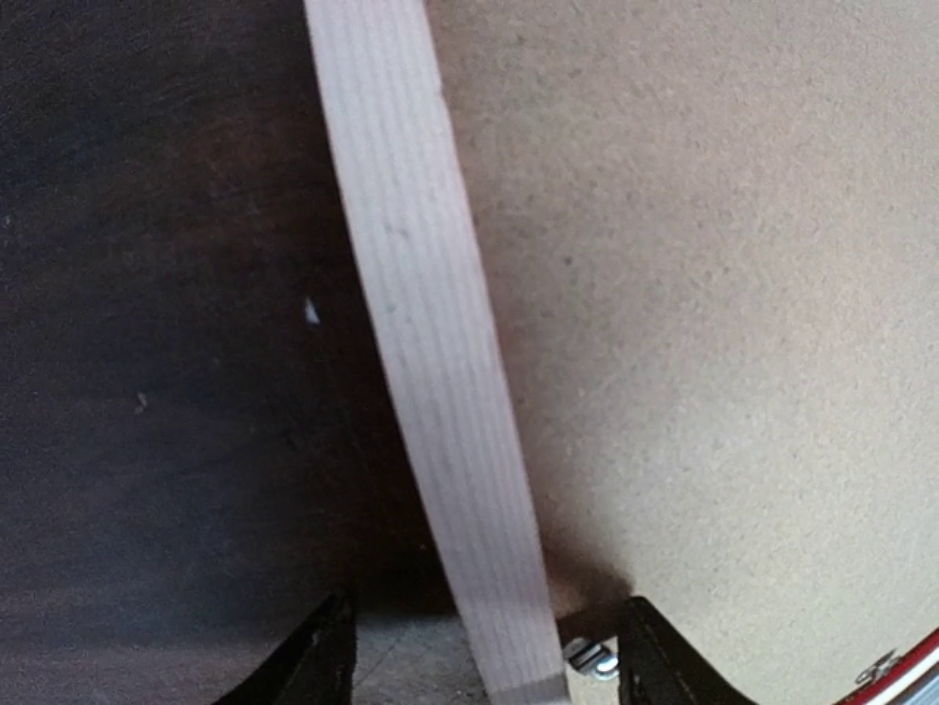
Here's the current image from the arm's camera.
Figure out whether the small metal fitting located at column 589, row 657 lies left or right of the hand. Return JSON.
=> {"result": "right"}
